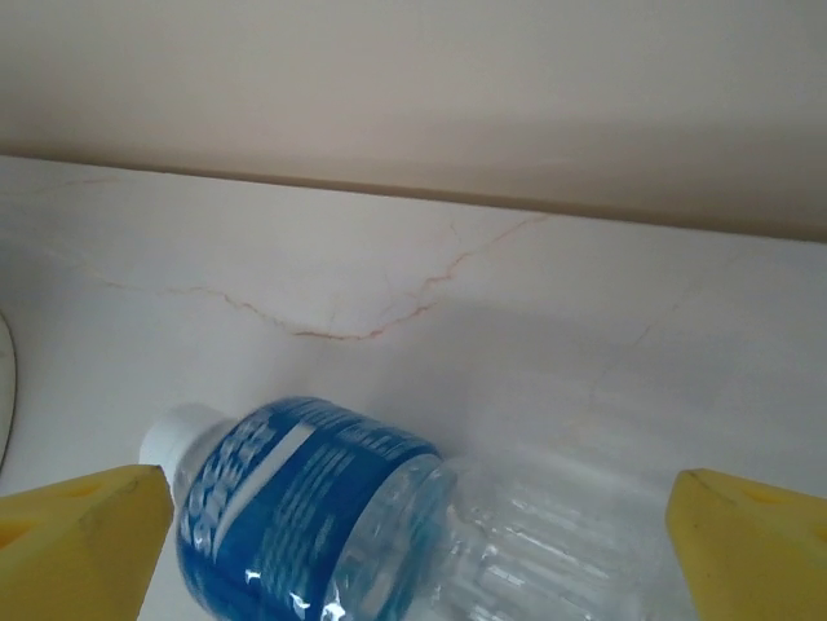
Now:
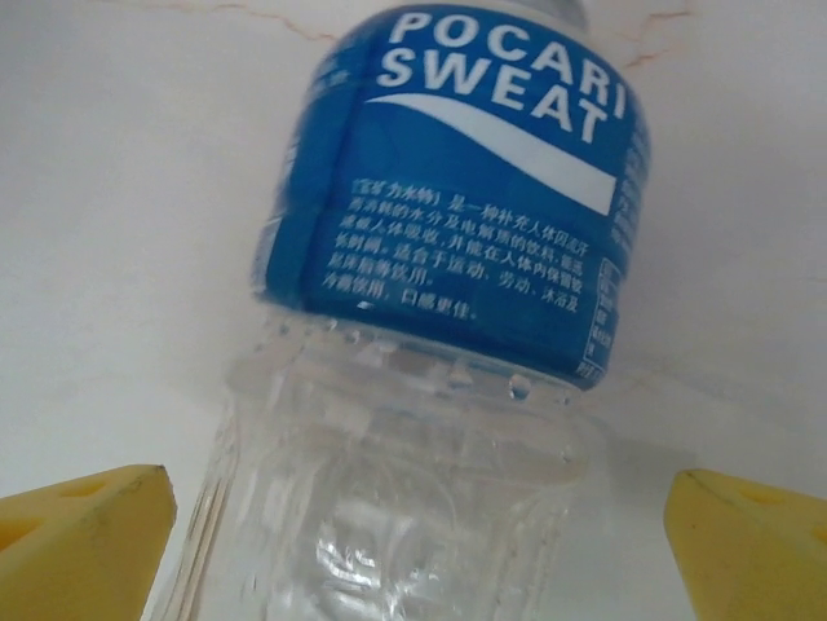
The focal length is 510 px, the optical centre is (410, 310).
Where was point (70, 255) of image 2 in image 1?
[98, 452]
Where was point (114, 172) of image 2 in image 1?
[128, 397]
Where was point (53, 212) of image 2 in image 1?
[93, 424]
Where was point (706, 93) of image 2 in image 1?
[461, 330]
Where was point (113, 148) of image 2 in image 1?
[129, 381]
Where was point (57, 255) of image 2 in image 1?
[91, 452]
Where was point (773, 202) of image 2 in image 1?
[501, 407]
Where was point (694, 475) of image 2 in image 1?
on the gripper
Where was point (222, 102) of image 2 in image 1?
[189, 349]
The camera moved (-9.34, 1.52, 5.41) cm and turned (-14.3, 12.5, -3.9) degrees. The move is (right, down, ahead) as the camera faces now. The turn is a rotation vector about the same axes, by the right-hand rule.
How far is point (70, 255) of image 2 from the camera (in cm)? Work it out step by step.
In image 1: (98, 452)
Lens distortion: small
Corrected for the turn = (98, 452) rotated by (14.3, -12.5, 3.9) degrees = (-72, 306)
Parallax in x = -72 - 70 = -142 px
Pixels from centre = -72 - 410 = -482 px
Depth = (focal length · move right - pixels from centre · move ahead) / parallax = (510 · (-9.34) - (-482) · 5.41) / (-142) = (-4763.4 - (-2607.62)) / (-142) = -2155.78 / (-142) = 15.2 cm
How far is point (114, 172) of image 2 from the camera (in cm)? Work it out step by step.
In image 1: (128, 397)
Lens distortion: small
Corrected for the turn = (128, 397) rotated by (14.3, -12.5, 3.9) degrees = (-39, 245)
Parallax in x = -39 - 114 = -153 px
Pixels from centre = -39 - 410 = -449 px
Depth = (focal length · move right - pixels from centre · move ahead) / parallax = (510 · (-9.34) - (-449) · 5.41) / (-153) = (-4763.4 - (-2429.09)) / (-153) = -2334.31 / (-153) = 15.3 cm
